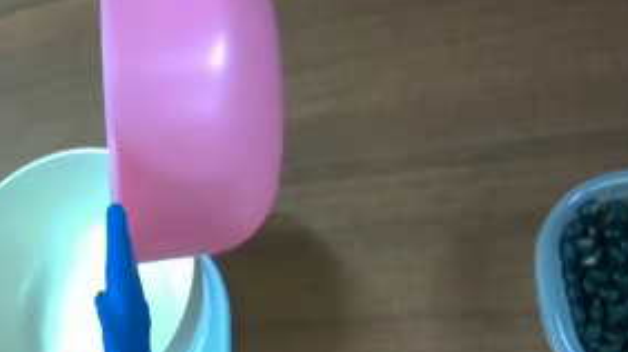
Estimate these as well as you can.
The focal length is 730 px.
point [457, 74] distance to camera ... 0.517 m
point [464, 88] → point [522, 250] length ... 0.120 m
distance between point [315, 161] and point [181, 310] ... 0.178 m
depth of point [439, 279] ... 0.451 m
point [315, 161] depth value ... 0.507 m
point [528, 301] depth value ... 0.436 m
